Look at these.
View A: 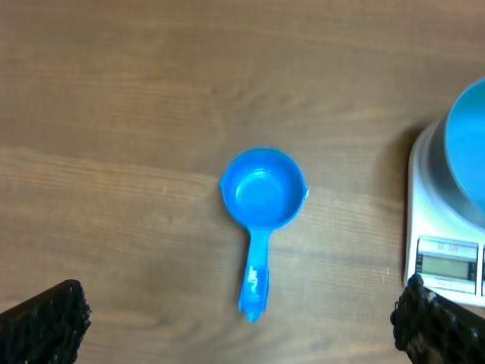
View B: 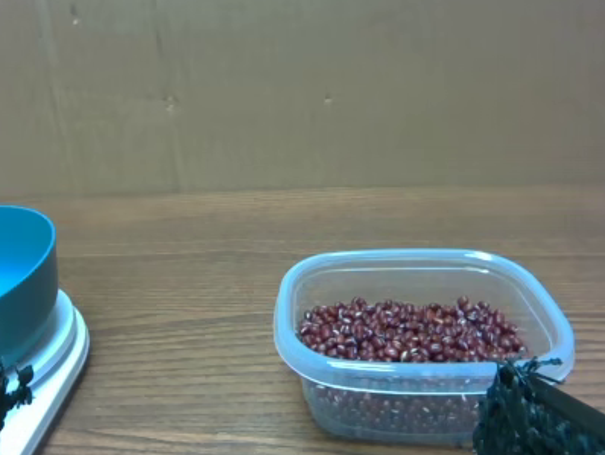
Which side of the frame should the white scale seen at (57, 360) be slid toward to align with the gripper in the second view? Right
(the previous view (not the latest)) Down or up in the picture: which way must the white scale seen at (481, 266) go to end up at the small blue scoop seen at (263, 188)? Up
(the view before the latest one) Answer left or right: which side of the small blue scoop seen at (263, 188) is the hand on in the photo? Left
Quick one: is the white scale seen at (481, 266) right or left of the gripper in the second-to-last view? Right
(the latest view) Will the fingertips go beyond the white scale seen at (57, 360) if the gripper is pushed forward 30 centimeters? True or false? True
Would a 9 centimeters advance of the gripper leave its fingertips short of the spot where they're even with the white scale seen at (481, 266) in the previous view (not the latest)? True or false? True
